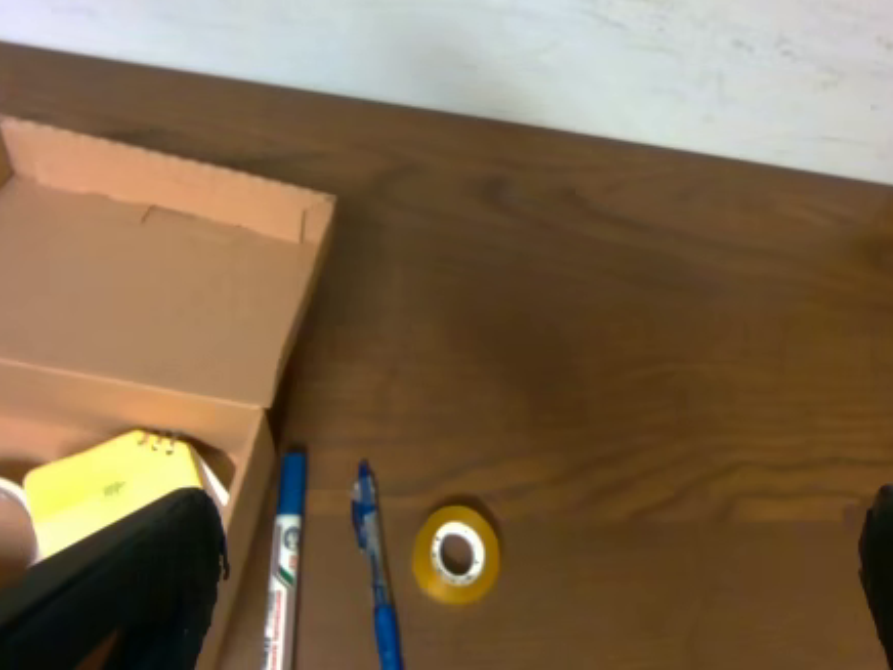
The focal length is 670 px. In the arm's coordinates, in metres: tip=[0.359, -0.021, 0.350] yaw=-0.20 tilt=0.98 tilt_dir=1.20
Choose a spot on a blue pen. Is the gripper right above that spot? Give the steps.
Blue pen: pixel (363, 492)
Going straight down, the gripper lands at: (386, 652)
Gap right in the picture ~ -0.027 m
Gap up in the picture ~ 0.091 m
Picture right, in the arm's axes = (cos(yaw), sin(yaw)) = (cos(-0.20), sin(-0.20)) = (0.980, -0.199)
Picture up, in the arm's axes = (-sin(yaw), cos(yaw)) = (0.199, 0.980)
Move = gap right * picture right + gap up * picture up = -0.027 * (0.980, -0.199) + 0.091 * (0.199, 0.980) = (-0.008, 0.095) m
Target = tip + move = (0.359, -0.021) + (-0.008, 0.095) = (0.351, 0.074) m
Length of the move = sqrt((-0.008)**2 + 0.095**2) = 0.095 m
Lined up (within 0.02 m)? 0.095 >= 0.02, so no
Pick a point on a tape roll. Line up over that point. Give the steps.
Tape roll: pixel (453, 587)
Going straight down, the gripper lands at: (386, 652)
Gap right in the picture ~ 0.036 m
Gap up in the picture ~ 0.036 m
Picture right, in the arm's axes = (cos(yaw), sin(yaw)) = (cos(-0.20), sin(-0.20)) = (0.980, -0.199)
Picture up, in the arm's axes = (-sin(yaw), cos(yaw)) = (0.199, 0.980)
Move = gap right * picture right + gap up * picture up = 0.036 * (0.980, -0.199) + 0.036 * (0.199, 0.980) = (0.042, 0.028) m
Target = tip + move = (0.359, -0.021) + (0.042, 0.028) = (0.401, 0.007) m
Length of the move = sqrt(0.042**2 + 0.028**2) = 0.050 m
Lined up before moving (within 0.02 m)? 0.050 >= 0.02, so no
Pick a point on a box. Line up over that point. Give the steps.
Box: pixel (103, 263)
Going straight down, the gripper lands at: (386, 652)
Gap right in the picture ~ -0.189 m
Gap up in the picture ~ 0.187 m
Picture right, in the arm's axes = (cos(yaw), sin(yaw)) = (cos(-0.20), sin(-0.20)) = (0.980, -0.199)
Picture up, in the arm's axes = (-sin(yaw), cos(yaw)) = (0.199, 0.980)
Move = gap right * picture right + gap up * picture up = -0.189 * (0.980, -0.199) + 0.187 * (0.199, 0.980) = (-0.148, 0.221) m
Target = tip + move = (0.359, -0.021) + (-0.148, 0.221) = (0.211, 0.200) m
Length of the move = sqrt((-0.148)**2 + 0.221**2) = 0.266 m
Lined up before moving (within 0.02 m)? 0.266 >= 0.02, so no
